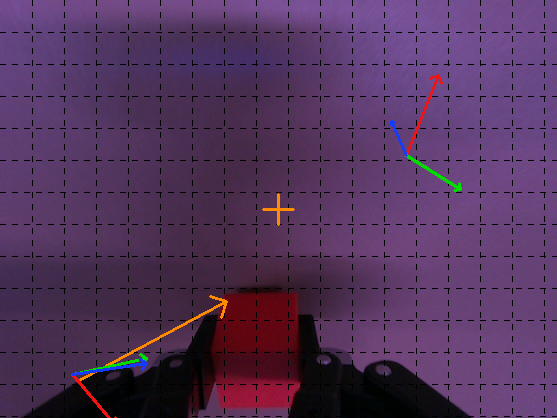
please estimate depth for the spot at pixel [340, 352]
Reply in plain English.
Its depth is about 0.173 metres.
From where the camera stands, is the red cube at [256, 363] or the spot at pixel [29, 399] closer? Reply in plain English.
The red cube at [256, 363] is nearer the lens.
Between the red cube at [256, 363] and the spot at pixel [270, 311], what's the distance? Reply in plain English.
Approximately 0.023 metres.
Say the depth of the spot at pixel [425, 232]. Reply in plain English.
The depth is 0.149 metres.
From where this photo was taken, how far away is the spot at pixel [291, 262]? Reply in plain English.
The camera is 0.156 metres from the spot at pixel [291, 262].
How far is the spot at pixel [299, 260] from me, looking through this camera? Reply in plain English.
I'd say 0.156 metres.
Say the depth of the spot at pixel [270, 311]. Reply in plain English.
That's 0.148 metres.
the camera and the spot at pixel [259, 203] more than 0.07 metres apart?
Yep
